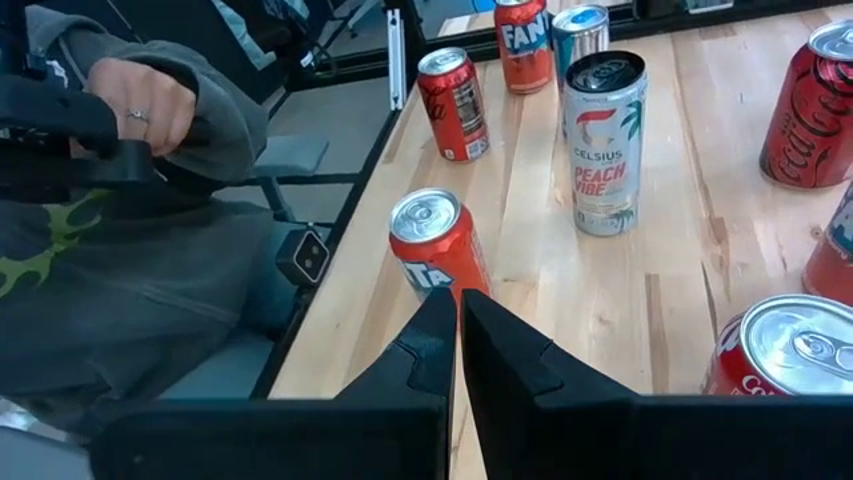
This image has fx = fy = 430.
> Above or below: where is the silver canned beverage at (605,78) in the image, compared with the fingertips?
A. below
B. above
B
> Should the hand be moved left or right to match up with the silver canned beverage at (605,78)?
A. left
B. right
B
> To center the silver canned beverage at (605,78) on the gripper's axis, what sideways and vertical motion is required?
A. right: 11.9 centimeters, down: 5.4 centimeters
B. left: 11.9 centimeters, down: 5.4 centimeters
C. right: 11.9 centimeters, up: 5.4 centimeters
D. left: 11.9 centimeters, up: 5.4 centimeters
C
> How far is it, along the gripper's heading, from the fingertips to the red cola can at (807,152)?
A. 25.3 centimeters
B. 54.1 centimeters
A
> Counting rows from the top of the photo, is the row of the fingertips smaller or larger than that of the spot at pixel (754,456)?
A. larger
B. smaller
B
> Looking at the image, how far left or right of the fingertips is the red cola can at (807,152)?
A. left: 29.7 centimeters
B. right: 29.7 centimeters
B
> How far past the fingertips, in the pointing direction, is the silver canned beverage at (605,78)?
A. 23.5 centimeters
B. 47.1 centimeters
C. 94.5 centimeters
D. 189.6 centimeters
A
